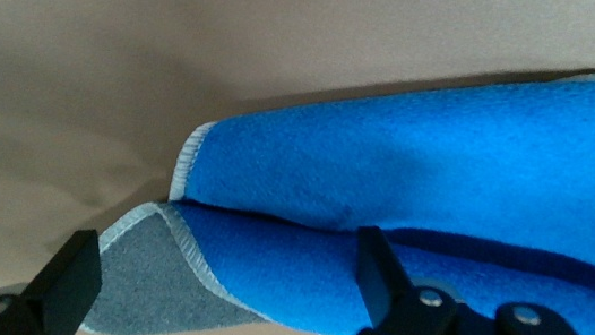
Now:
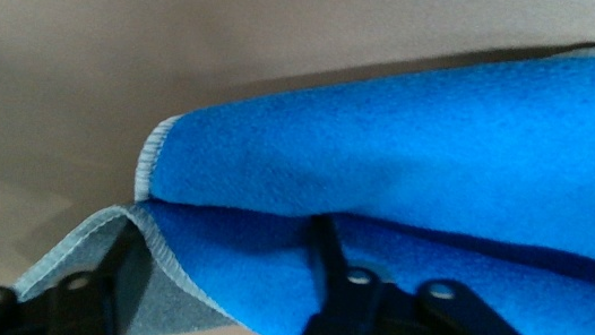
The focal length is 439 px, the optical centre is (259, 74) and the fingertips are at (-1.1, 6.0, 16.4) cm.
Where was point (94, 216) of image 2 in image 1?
[129, 214]
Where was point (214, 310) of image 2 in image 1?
[236, 308]
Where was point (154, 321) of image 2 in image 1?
[180, 319]
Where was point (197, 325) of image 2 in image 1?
[220, 322]
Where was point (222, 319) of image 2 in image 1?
[244, 317]
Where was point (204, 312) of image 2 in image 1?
[227, 311]
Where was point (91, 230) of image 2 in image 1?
[125, 227]
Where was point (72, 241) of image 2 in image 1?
[108, 238]
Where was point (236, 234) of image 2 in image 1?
[260, 235]
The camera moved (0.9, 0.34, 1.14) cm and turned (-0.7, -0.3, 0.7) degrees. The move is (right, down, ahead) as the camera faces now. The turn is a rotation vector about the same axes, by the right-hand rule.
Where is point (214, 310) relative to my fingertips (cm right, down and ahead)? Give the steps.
Match in image 1: (236, 308)
Lens distortion: small
With the camera's turn undone = (236, 308) rotated by (0.7, 0.3, -0.7) degrees = (241, 301)
Parallax in x = 241 − 214 = 27 px
Pixels from centre = 241 − 259 = -18 px
Depth = (focal length × move right − pixels from centre × move ahead) ÷ parallax = (439 × 0.9 − (-18) × 1.14) ÷ 27 = (395.1 − (-20.52)) ÷ 27 = 415.62 ÷ 27 = 15.4 cm
Right of the camera = (x − centre x) × depth ÷ focal length = (214 − 259) × 15.4 ÷ 439 = -1.6 cm
Down from the camera = (y − centre y) × depth ÷ focal length = (310 − 74) × 15.4 ÷ 439 = 8.3 cm
Offset = (right, down, depth) − fingertips = (-1.6, 8.3, 15.4) − (-1.1, 6.0, 16.4) = (-0.5, 2.3, -1.0) cm
Would the fingertips close on that exact spot? no
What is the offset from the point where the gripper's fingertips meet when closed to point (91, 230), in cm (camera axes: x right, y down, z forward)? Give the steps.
Match in image 1: (125, 227)
Lens distortion: small
With the camera's turn undone = (125, 227) rotated by (0.7, 0.3, -0.7) degrees = (130, 222)
Parallax in x = 130 − 91 = 39 px
Pixels from centre = 130 − 259 = -129 px
Depth = (focal length × move right − pixels from centre × move ahead) ÷ parallax = (439 × 0.9 − (-129) × 1.14) ÷ 39 = (395.1 − (-147.06)) ÷ 39 = 542.16 ÷ 39 = 13.9 cm
Right of the camera = (x − centre x) × depth ÷ focal length = (91 − 259) × 13.9 ÷ 439 = -5.3 cm
Down from the camera = (y − centre y) × depth ÷ focal length = (230 − 74) × 13.9 ÷ 439 = 4.9 cm
Offset = (right, down, depth) − fingertips = (-5.3, 4.9, 13.9) − (-1.1, 6.0, 16.4) = (-4.2, -1.1, -2.5) cm
Would the fingertips close on that exact spot? maybe
